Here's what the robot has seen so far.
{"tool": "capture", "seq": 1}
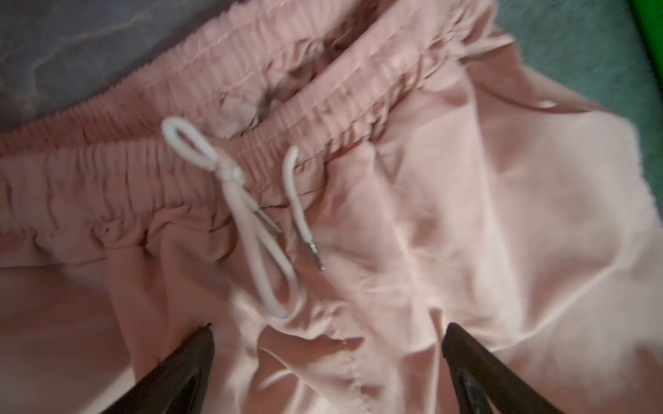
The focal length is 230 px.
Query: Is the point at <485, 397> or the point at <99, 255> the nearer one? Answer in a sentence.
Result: In the comparison between the point at <485, 397> and the point at <99, 255>, the closer to the camera is the point at <485, 397>.
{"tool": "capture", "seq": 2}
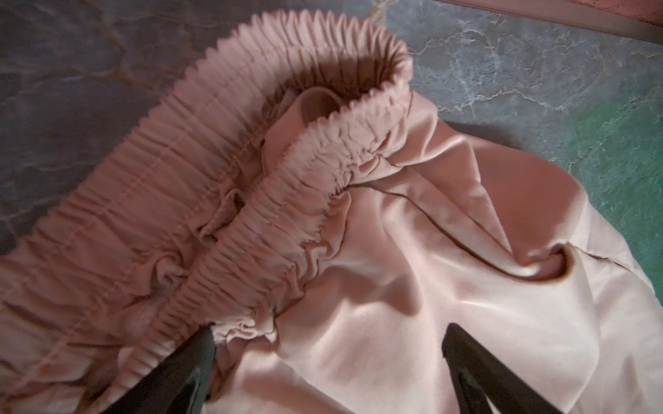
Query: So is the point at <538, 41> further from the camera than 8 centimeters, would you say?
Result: yes
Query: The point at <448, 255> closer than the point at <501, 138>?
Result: yes
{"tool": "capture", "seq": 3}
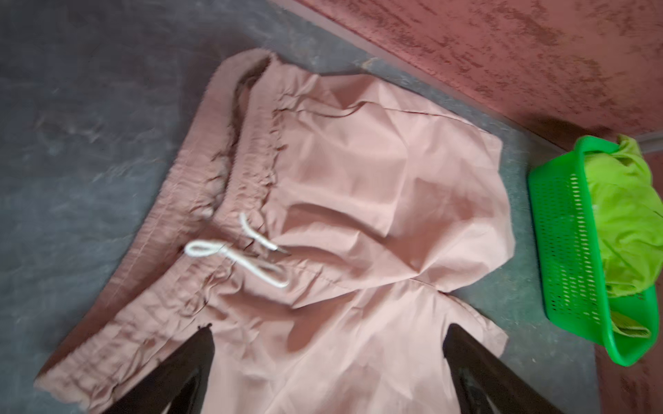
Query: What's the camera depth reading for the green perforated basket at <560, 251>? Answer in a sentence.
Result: The camera is separated from the green perforated basket at <560, 251> by 44.1 centimeters.
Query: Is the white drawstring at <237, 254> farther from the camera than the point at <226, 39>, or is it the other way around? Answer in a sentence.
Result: Given the white drawstring at <237, 254> and the point at <226, 39>, the farther one from the lens is the point at <226, 39>.
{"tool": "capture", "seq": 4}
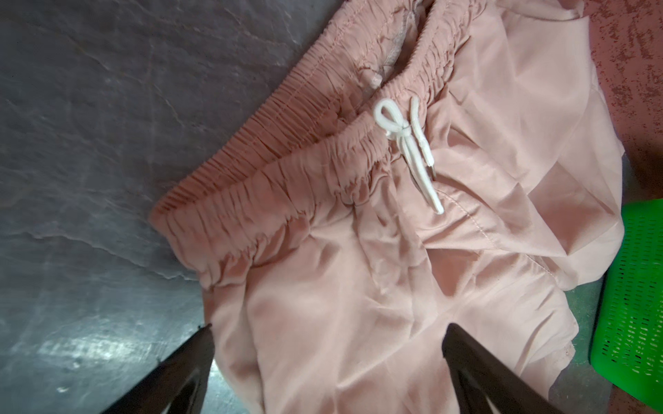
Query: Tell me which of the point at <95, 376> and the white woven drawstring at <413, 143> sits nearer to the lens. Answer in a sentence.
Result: Looking at the point at <95, 376> and the white woven drawstring at <413, 143>, the camera sits closer to the point at <95, 376>.
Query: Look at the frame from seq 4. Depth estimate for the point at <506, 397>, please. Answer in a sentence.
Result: The distance from the camera to the point at <506, 397> is 6.3 centimeters.
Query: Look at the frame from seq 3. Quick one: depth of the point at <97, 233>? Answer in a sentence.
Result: From the lens, the point at <97, 233> is about 19.1 centimeters away.
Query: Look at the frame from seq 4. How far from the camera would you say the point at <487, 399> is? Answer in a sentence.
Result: The point at <487, 399> is at a depth of 7.1 centimeters.
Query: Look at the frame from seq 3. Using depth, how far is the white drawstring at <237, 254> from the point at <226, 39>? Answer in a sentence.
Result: The segment joining the white drawstring at <237, 254> and the point at <226, 39> has a length of 21.9 centimeters.
